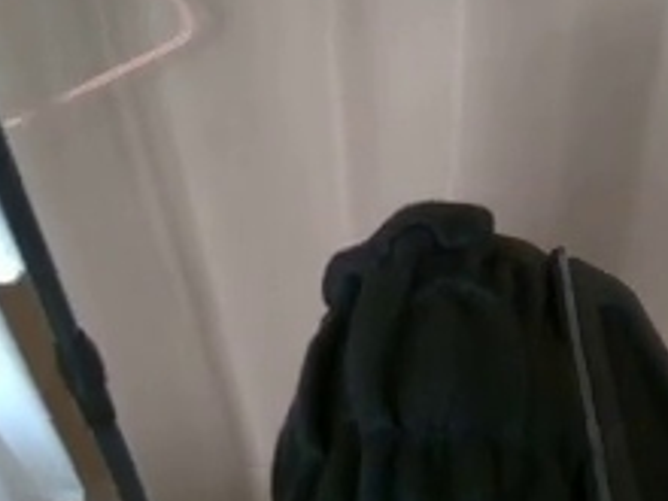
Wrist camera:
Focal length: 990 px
A string stretched from point x=189, y=280 to point x=107, y=293 would measure 14.9 cm.
The range from the camera to point x=107, y=293 is 112.3 cm.
In camera coordinates, point x=332, y=150 has a depth of 88.7 cm.
The depth of point x=189, y=280 is 101.8 cm.
Seen from the camera, point x=198, y=207 lies at a depth of 93.5 cm.
Seen from the camera, point x=599, y=156 lies at a depth of 77.4 cm.
The z-distance from the camera to point x=83, y=226 is 105.3 cm.
The image puts point x=144, y=183 at a depth of 102.6 cm.
